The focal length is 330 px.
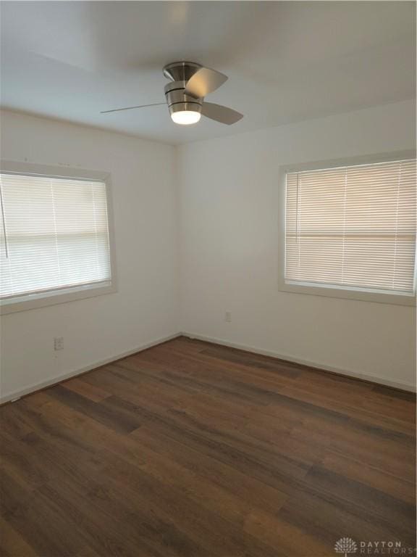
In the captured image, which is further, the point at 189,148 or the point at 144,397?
the point at 189,148

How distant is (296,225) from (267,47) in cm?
196

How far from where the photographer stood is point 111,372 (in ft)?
11.9

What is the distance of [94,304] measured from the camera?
3.67 meters

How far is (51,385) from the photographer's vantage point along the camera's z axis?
333 cm

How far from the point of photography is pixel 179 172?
4.41m

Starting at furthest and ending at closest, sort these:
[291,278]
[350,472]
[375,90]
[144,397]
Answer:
[291,278], [144,397], [375,90], [350,472]

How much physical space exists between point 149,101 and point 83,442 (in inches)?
103

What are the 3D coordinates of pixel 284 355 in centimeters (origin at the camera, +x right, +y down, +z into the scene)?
(87, 87, 383)

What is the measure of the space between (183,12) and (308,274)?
104 inches

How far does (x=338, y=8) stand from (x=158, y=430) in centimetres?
279

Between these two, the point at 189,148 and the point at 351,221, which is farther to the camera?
the point at 189,148

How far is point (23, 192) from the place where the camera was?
3025 mm

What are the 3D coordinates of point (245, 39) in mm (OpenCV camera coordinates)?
(192, -1251, 1756)

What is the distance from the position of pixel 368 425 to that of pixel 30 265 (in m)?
3.21

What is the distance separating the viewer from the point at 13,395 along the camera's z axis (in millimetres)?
3059

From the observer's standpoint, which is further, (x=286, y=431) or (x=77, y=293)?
(x=77, y=293)

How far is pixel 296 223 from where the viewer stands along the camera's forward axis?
356cm

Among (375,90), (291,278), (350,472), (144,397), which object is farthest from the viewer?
(291,278)

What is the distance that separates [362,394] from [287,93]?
2.63 m

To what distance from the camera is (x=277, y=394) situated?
3078 millimetres

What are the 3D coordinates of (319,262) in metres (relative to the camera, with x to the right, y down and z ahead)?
(1.15, -0.17, 3.48)

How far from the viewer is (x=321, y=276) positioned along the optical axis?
3.49 metres
